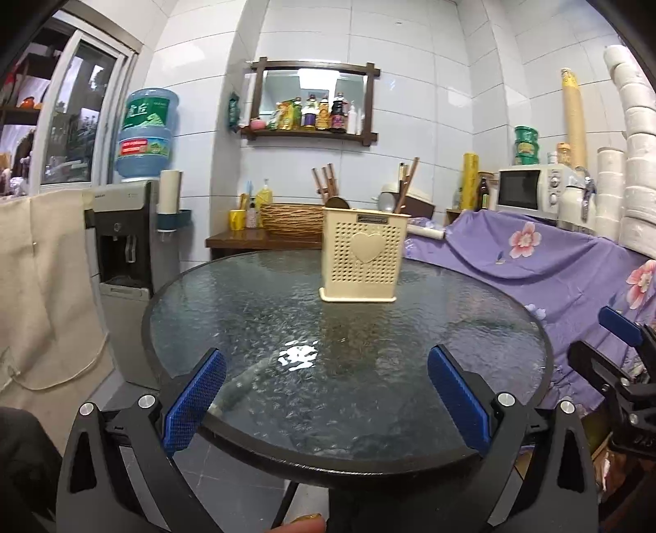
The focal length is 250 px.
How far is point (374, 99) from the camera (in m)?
1.237
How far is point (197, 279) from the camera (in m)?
0.482
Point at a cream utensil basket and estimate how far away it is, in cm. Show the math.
Location: (363, 241)
Edges: (361, 301), (366, 210)
Size in the image = √((366 − 361)² + (301 − 210)²) = 91 px
True size ≈ 15.6 cm
Depth = focal length × true size / size in the image = 250 × 15.6 / 91 = 42.9 cm
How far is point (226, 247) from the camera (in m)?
0.987
